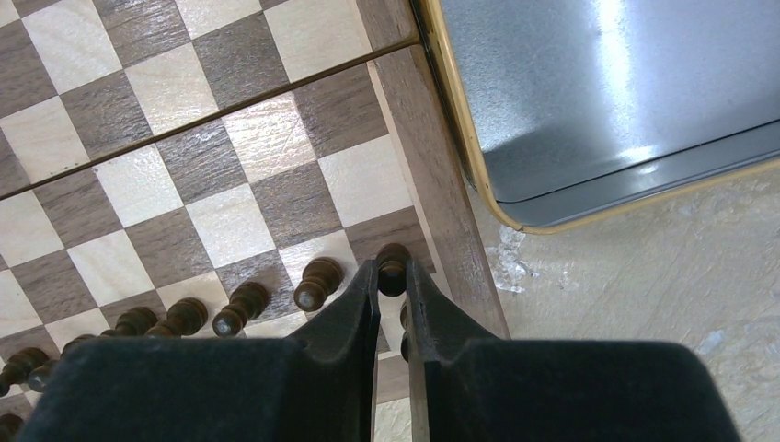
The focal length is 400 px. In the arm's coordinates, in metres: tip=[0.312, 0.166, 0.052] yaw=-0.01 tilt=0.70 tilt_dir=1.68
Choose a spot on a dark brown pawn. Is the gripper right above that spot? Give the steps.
Dark brown pawn: at (323, 273)
Going straight down, the gripper lands at: (394, 264)
Gap right in the image ≈ -0.030 m
Gap up in the image ≈ -0.006 m
Image right, in the arm's axes = (cos(yaw), sin(yaw)) = (cos(-0.01), sin(-0.01)) = (1.000, -0.010)
Image up, in the arm's axes = (-sin(yaw), cos(yaw)) = (0.010, 1.000)
Move = gap right × image right + gap up × image up = -0.030 × (1.000, -0.010) + (-0.006) × (0.010, 1.000) = (-0.030, -0.006) m
Goal = tip + move = (0.312, 0.166) + (-0.030, -0.006) = (0.282, 0.160) m
Distance to move = √((-0.030)² + (-0.006)²) = 0.031 m
Lined up (within 0.02 m)? 0.031 ≥ 0.02, so no
